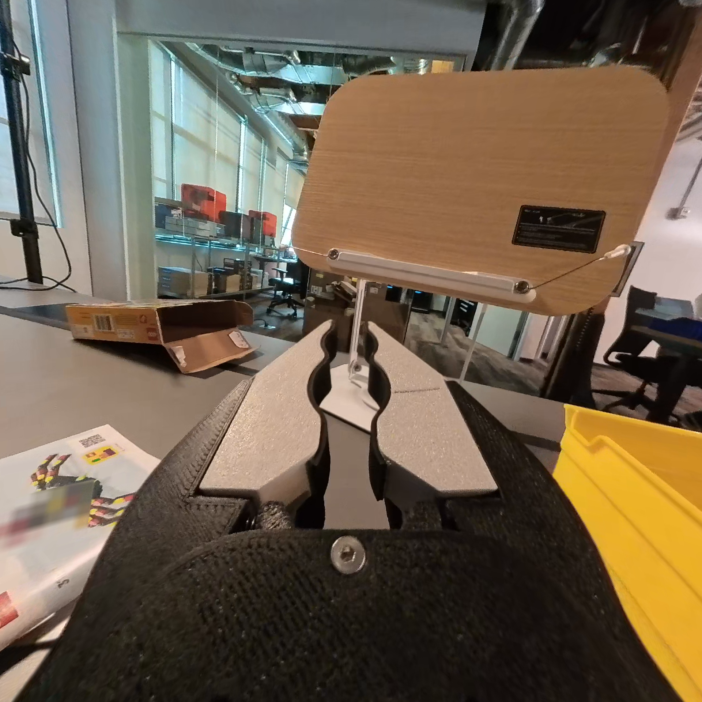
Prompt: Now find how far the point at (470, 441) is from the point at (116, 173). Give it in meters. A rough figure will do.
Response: 3.73

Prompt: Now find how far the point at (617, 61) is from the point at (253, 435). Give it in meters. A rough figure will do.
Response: 3.50

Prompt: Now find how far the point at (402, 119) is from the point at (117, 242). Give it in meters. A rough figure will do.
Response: 3.48

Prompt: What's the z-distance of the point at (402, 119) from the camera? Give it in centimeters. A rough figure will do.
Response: 33

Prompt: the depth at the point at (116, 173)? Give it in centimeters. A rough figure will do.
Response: 266

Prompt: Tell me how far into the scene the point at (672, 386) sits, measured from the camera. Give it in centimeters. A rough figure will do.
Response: 169

